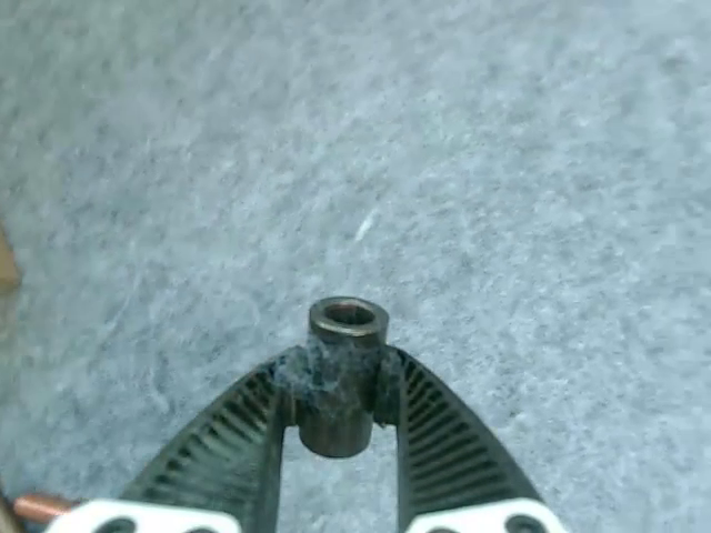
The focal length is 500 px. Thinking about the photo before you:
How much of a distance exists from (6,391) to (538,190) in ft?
0.76

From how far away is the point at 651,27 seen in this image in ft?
0.60

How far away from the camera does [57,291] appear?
0.697 feet

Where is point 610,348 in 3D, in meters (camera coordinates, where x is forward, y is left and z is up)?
(0.170, -0.082, -0.027)

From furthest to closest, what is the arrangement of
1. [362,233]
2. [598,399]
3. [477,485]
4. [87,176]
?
[87,176] → [362,233] → [598,399] → [477,485]

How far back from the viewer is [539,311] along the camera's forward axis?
0.18 m

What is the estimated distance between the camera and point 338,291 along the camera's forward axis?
19.0 cm

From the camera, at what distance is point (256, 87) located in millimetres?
209

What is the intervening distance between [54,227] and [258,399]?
0.543 feet

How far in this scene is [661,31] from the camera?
0.18m

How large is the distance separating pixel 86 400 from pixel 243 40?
16.2cm

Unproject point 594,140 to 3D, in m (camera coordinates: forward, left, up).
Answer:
(0.181, -0.081, 0.045)

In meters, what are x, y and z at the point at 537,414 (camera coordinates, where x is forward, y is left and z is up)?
(0.171, -0.057, -0.050)

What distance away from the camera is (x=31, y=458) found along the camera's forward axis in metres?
0.20

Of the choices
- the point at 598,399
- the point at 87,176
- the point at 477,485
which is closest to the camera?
the point at 477,485

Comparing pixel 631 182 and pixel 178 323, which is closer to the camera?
pixel 631 182

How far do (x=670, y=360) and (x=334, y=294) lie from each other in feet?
0.38

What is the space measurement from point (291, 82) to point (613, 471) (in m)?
0.19

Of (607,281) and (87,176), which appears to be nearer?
(607,281)

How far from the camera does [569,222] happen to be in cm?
17.8

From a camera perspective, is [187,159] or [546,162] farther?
[187,159]

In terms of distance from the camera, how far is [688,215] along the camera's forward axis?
0.562 ft

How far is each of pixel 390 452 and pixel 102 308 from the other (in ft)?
0.43
